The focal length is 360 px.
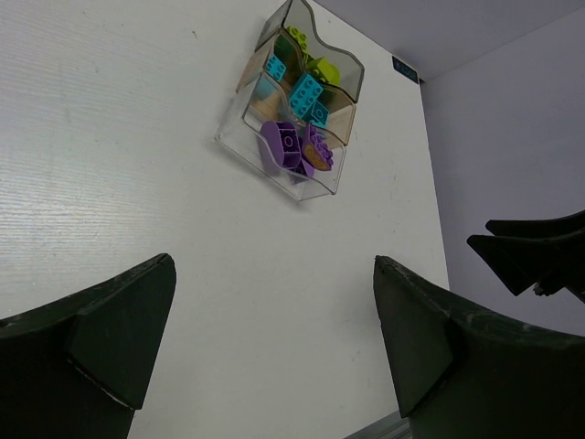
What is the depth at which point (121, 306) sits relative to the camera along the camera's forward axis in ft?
0.336

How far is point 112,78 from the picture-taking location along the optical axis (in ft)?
1.200

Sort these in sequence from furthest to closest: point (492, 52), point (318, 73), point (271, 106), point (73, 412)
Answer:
point (492, 52)
point (318, 73)
point (271, 106)
point (73, 412)

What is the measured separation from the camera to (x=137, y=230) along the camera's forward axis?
0.357 m

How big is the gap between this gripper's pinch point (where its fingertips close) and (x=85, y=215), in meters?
0.254

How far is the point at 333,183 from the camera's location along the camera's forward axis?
0.478 metres

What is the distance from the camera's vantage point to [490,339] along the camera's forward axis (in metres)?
0.063

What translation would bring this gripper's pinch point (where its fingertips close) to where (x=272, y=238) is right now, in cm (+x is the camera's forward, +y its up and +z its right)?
(32.1, -0.3, -1.1)

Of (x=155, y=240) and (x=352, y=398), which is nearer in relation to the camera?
(x=155, y=240)

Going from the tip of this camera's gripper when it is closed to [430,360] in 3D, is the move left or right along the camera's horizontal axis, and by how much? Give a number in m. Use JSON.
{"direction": "right", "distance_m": 0.042}

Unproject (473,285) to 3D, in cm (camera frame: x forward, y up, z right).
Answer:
(78.9, -13.9, 41.5)

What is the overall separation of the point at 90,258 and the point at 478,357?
0.335 metres

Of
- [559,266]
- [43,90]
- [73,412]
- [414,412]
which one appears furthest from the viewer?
[559,266]

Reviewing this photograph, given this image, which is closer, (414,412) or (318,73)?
(414,412)

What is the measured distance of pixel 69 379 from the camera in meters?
0.079

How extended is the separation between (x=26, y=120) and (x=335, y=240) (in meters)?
0.403

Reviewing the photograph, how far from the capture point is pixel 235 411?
39.3 centimetres

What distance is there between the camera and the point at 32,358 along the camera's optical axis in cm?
6.7

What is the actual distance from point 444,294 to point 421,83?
94.5cm

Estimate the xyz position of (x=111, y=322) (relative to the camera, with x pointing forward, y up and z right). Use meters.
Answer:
(0.098, -0.027, -0.048)

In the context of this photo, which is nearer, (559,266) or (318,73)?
(559,266)

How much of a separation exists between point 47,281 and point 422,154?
0.737m

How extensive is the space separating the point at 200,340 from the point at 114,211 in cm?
15.9

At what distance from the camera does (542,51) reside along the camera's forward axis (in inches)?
28.25

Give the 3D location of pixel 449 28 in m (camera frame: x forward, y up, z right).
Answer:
(0.720, 0.393, 0.332)

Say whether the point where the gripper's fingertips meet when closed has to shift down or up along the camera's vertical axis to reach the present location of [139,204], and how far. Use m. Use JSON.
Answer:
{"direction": "up", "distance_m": 0.036}

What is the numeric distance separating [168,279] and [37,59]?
0.305 meters
